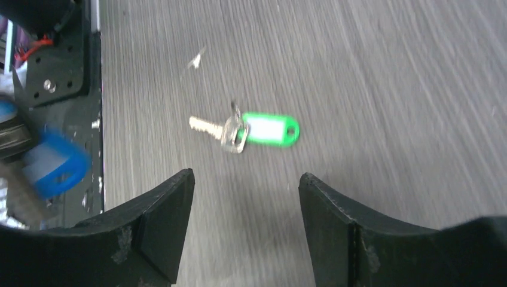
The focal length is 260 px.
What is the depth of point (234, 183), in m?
0.193
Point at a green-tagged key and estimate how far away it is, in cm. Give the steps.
Pixel: (273, 131)
Edge pixels: (249, 128), (299, 132)
Apparent size = √((299 - 249)² + (132 - 128)²) = 50 px
Physical size ≈ 3.7 cm
Depth = focal length × physical size / apparent size = 260 × 3.7 / 50 = 19.2 cm
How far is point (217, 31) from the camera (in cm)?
22.7
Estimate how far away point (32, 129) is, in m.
0.249
